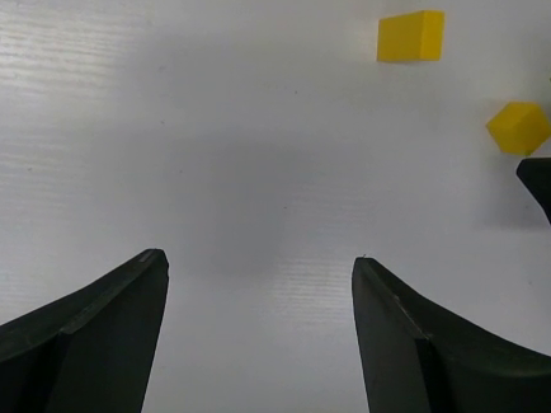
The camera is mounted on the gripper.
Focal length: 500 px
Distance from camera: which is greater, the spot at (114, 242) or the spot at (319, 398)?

spot at (319, 398)

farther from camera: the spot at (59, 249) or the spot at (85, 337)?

spot at (59, 249)

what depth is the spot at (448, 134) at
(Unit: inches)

13.1

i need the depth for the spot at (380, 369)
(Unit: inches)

4.2

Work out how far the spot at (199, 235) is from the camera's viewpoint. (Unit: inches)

12.0

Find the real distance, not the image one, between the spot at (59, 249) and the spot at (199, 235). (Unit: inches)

3.2

